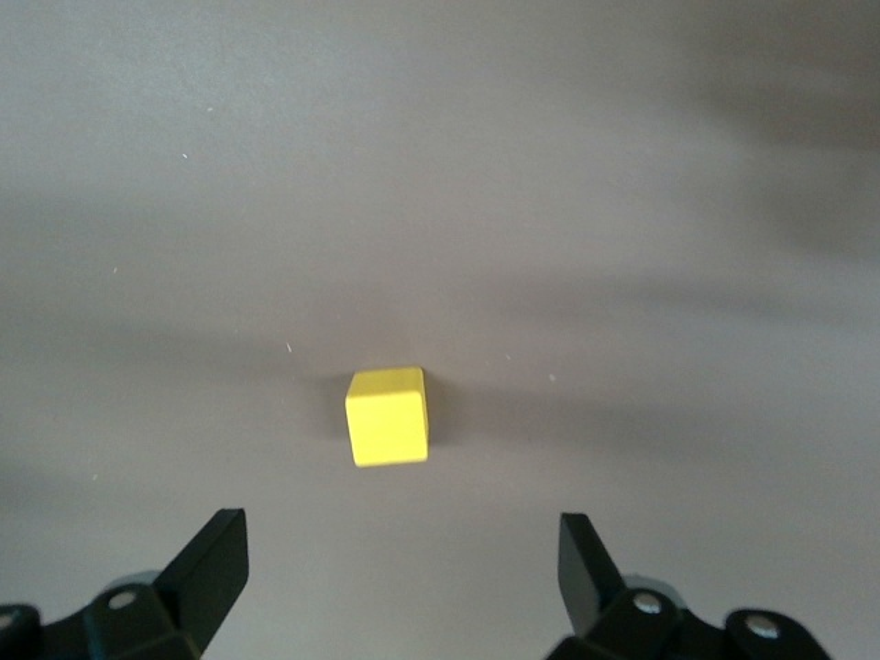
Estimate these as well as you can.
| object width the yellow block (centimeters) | 5.1 |
